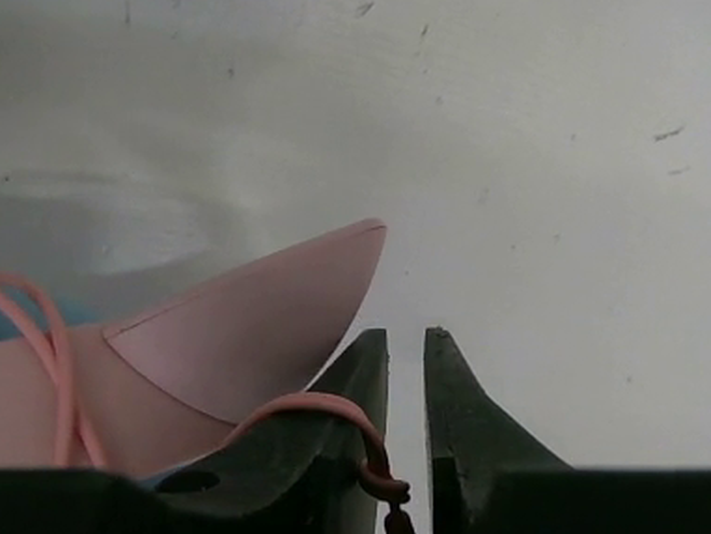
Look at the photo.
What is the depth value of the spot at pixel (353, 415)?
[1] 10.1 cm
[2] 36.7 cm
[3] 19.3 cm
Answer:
1
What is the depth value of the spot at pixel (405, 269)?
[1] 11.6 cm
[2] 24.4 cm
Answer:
2
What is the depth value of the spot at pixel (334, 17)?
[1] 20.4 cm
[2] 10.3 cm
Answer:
1
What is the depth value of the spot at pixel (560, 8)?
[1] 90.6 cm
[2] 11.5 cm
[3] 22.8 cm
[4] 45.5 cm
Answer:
3
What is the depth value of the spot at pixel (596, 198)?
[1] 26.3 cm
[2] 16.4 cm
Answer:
1
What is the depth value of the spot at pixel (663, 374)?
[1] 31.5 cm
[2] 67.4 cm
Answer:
1
